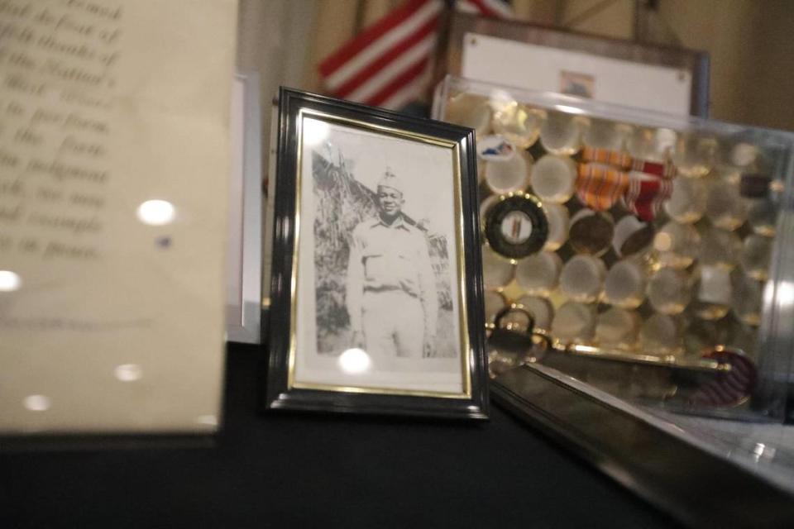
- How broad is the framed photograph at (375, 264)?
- Approx. 0.120 metres
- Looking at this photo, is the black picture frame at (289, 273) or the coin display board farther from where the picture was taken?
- The coin display board
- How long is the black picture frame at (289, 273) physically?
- Approx. 0.181 metres
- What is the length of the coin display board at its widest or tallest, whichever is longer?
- Approx. 0.302 metres
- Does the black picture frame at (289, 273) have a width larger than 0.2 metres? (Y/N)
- N
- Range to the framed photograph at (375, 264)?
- Approx. 0.410 metres
